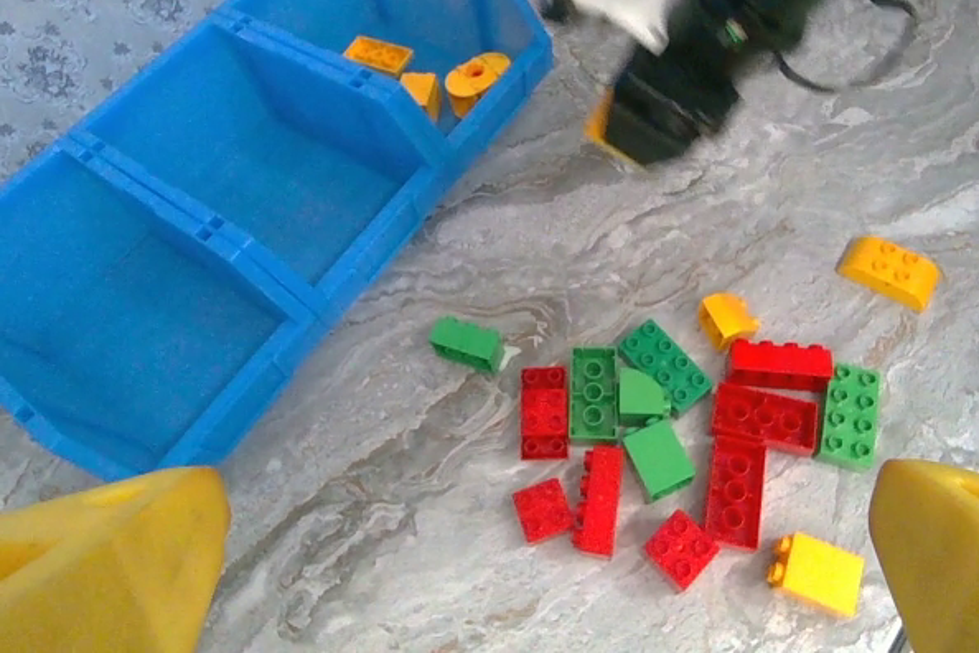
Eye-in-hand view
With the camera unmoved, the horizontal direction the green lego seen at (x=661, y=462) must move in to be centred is left.
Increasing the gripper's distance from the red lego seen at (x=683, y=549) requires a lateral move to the left.
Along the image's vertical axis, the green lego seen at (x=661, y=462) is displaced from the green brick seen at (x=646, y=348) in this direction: down.
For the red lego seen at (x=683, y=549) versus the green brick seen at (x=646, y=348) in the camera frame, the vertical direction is down.
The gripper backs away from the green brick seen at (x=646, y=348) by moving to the left.
